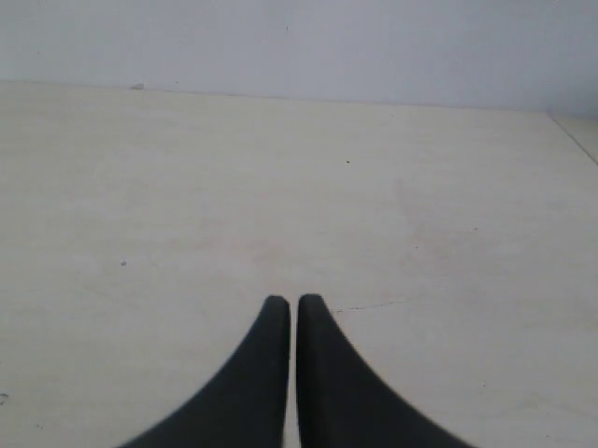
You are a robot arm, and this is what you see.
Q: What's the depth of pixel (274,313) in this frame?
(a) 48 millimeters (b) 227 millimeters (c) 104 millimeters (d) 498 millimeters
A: c
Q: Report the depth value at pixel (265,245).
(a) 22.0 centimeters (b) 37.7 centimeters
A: b
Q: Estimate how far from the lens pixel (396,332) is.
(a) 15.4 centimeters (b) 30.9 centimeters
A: b
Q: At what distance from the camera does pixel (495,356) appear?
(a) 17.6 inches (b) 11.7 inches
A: b
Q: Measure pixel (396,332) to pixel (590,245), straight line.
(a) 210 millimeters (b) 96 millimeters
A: a
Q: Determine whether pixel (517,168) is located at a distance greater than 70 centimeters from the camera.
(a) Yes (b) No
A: b
